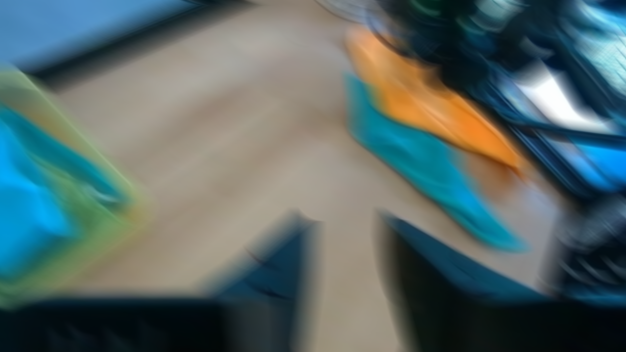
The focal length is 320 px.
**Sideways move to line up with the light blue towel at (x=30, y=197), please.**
left 26.7 cm

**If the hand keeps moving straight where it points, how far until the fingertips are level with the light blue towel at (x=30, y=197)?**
16.1 cm

